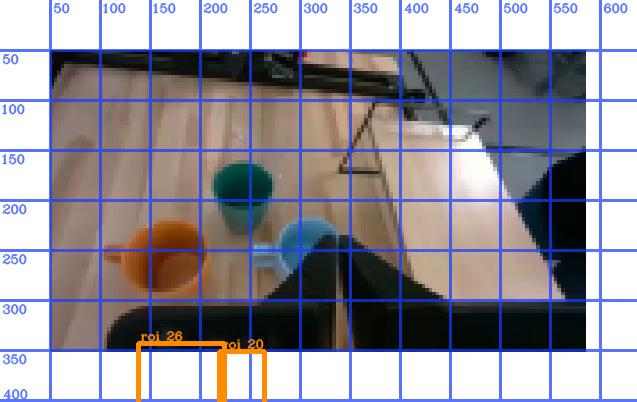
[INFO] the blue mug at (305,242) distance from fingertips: 11.4 inches
